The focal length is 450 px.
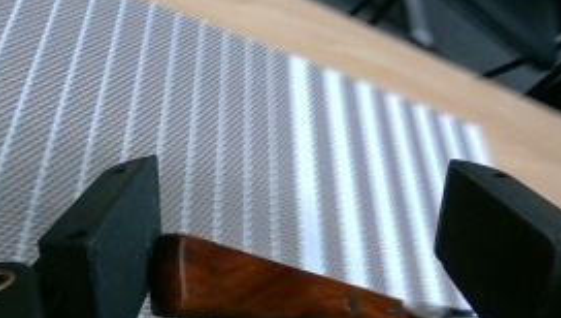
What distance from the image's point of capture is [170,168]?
0.17m

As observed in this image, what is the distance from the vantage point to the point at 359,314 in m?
0.14

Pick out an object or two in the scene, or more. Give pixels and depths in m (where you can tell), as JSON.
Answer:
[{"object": "wooden-handled fork", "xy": [277, 296]}, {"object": "striped placemat", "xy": [133, 83], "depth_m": 0.186}]

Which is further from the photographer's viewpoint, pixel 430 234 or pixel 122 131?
pixel 430 234

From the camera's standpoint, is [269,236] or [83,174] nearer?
[83,174]

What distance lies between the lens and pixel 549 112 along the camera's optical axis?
1.269 feet

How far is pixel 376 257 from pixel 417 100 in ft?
0.42

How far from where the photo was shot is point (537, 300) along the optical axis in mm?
75

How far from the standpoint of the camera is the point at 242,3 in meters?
0.25

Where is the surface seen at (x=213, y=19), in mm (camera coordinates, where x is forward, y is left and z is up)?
(233, 35, 72)

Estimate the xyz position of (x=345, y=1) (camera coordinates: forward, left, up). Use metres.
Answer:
(1.565, -0.220, 0.540)

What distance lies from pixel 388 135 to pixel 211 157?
11.4 cm

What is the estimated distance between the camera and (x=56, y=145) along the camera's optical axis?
155 mm

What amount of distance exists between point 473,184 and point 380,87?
7.51 inches

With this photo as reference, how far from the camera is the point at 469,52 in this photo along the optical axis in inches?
68.98

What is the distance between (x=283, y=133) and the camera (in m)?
0.21

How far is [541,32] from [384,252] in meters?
1.06

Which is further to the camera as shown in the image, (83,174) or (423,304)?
(423,304)
